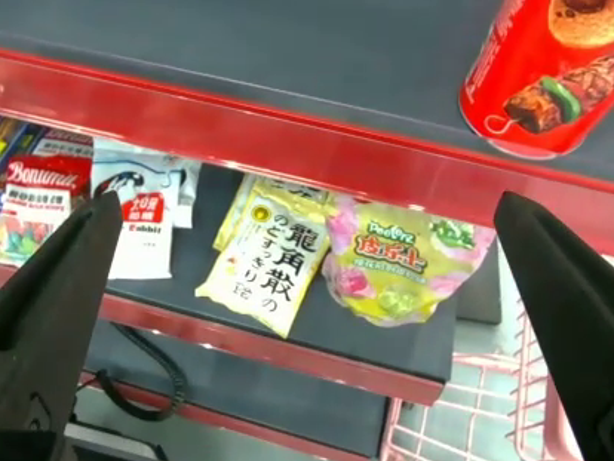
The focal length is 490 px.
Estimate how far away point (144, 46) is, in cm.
27.2
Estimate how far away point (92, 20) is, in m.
0.284
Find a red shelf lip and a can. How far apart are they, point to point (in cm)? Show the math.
Red shelf lip: at (393, 168), depth ~ 25.4 cm
Can: at (593, 15), depth ~ 17.2 cm
Offset across the image ~ 6.8 cm
Depth offset = 25.4 - 17.2 = 8.2 cm
Distance = sqrt(offset across the image**2 + depth offset**2) = sqrt(6.8**2 + 8.2**2) = 10.7 cm
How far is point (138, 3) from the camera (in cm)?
29.4
